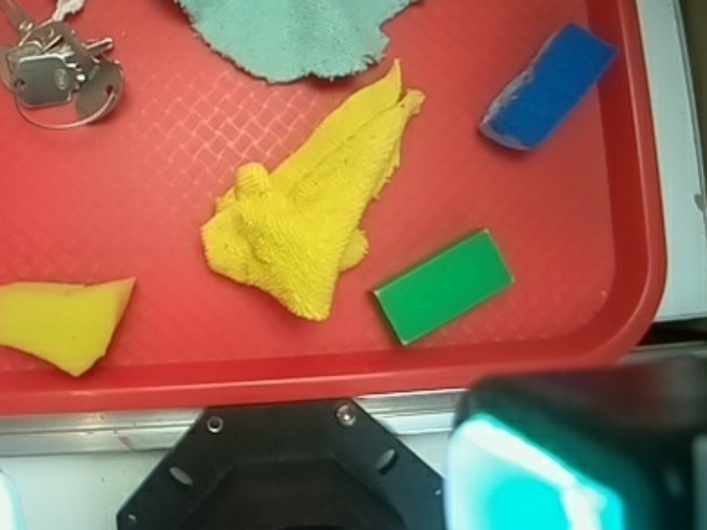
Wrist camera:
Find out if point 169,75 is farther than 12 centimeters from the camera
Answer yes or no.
yes
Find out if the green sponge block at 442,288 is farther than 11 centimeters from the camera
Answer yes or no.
yes
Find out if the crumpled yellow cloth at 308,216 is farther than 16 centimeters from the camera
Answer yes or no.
yes
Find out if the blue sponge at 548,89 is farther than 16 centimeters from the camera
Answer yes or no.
yes
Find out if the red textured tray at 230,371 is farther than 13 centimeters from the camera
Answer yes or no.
yes
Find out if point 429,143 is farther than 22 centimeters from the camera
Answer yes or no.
yes
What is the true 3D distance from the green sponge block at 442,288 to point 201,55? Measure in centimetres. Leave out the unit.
16
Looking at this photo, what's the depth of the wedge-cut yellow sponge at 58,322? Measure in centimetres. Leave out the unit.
25
